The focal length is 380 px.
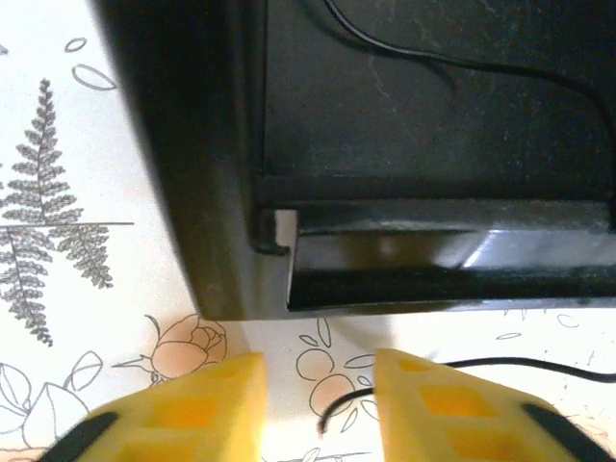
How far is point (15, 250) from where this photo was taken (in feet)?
0.28

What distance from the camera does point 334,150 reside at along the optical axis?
91 millimetres

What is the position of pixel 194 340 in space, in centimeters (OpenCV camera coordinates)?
(-2.9, 2.7, 9.3)

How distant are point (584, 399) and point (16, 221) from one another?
0.525 feet

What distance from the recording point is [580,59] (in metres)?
0.10

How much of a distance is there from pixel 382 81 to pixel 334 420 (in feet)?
0.29

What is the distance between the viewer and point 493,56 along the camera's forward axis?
9.5 cm

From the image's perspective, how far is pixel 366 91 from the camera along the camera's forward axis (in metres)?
0.09

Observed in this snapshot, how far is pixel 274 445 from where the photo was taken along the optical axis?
98mm

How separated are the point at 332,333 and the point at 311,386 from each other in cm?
1.5

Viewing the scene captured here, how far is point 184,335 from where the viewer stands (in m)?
0.09

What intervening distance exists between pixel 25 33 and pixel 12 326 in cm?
6.8

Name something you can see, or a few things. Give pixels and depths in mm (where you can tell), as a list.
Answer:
- black cable [539, 364]
- black bin [212, 192]
- flowered tabletop [58, 145]: 86 mm

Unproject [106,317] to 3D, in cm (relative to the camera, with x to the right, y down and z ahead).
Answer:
(-5.0, 2.1, 9.0)

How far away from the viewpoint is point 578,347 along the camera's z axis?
10.9 cm

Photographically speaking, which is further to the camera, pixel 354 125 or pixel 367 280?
pixel 354 125

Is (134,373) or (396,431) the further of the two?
(134,373)
